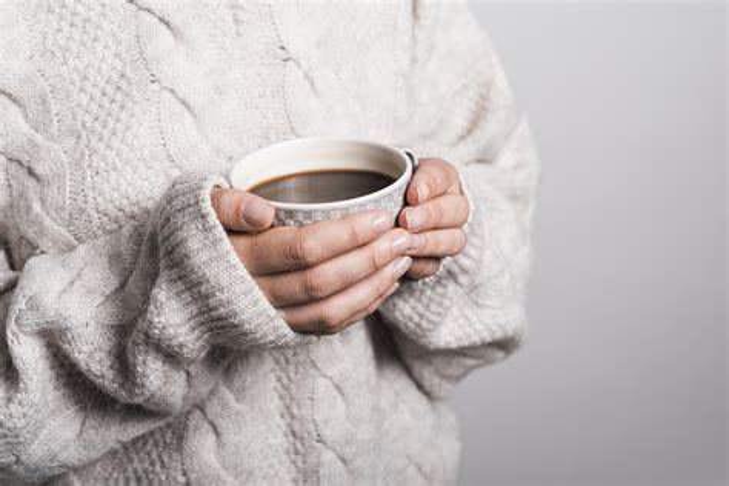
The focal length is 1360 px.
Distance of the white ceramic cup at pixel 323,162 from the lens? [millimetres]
About 784 mm.

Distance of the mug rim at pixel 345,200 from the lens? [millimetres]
About 755 mm.

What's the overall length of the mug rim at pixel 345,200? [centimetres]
About 9.8 cm.

